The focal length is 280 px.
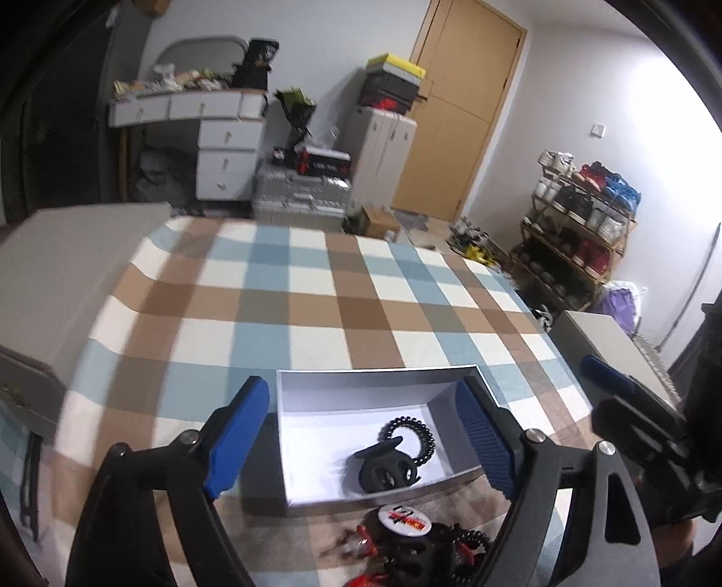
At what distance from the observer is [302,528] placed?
0.154 meters

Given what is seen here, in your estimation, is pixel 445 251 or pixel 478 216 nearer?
pixel 445 251

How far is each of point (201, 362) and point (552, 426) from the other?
433mm

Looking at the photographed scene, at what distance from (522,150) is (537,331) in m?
2.017

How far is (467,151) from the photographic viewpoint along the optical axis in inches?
77.39

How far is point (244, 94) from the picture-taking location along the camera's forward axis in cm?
99.7

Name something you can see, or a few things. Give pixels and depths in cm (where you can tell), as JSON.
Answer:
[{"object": "open grey box", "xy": [375, 377], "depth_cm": 21.8}, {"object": "coiled hair tie", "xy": [418, 440]}, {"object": "hair clip", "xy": [384, 468], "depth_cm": 18.2}, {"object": "round badge", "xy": [406, 519], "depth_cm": 16.0}, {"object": "checked cloth", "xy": [316, 289], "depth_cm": 37.8}]

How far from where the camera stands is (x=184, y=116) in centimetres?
93.3

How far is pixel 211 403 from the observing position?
211mm

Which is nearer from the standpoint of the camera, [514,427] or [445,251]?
[514,427]

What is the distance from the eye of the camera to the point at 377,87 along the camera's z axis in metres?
1.217

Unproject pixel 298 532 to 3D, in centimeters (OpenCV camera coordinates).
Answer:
(-4.6, 16.4, 15.0)

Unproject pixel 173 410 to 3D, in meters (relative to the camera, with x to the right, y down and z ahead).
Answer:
(-0.166, 0.090, 0.192)

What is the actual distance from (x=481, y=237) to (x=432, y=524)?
2.062 m

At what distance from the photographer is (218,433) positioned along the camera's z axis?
0.073 m

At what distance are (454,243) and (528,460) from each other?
1931mm

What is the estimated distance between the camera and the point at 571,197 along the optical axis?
3.551ft

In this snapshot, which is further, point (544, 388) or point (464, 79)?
point (464, 79)
